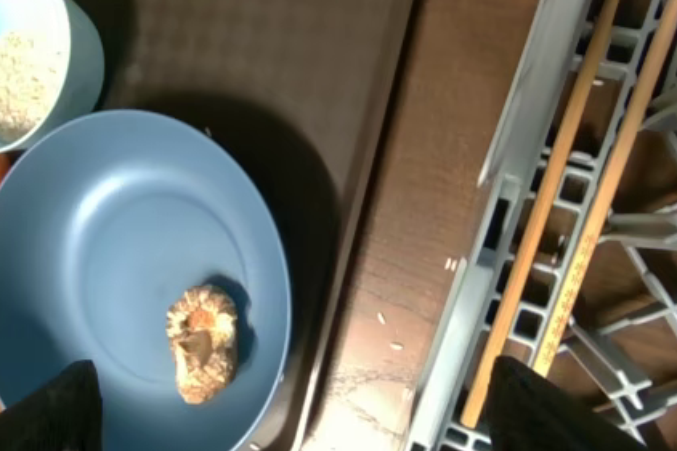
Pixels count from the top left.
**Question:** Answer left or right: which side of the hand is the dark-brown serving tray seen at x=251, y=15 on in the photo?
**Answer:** left

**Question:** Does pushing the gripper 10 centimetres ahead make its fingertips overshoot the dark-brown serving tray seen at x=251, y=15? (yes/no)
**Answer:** no

